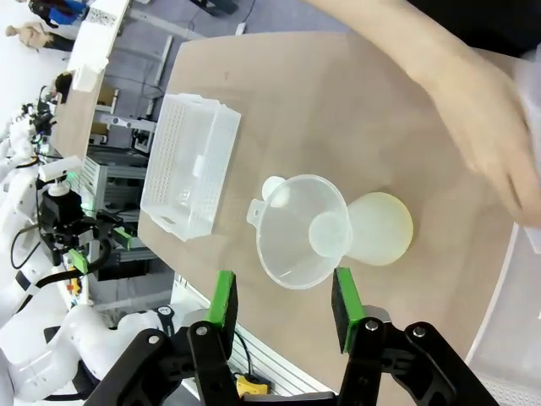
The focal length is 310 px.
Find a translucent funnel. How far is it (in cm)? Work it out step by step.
Location: (303, 236)
Endpoints: (279, 184), (325, 277)
Size in pixels = sqrt((325 - 279)^2 + (277 - 184)^2) = 104 px
True size ≈ 9.5 cm
Depth = focal length * true size / size in pixels = 310 * 9.5 / 104 = 28.3 cm
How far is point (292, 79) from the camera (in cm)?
53.4
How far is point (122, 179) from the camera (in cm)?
217.8
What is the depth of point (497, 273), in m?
0.324
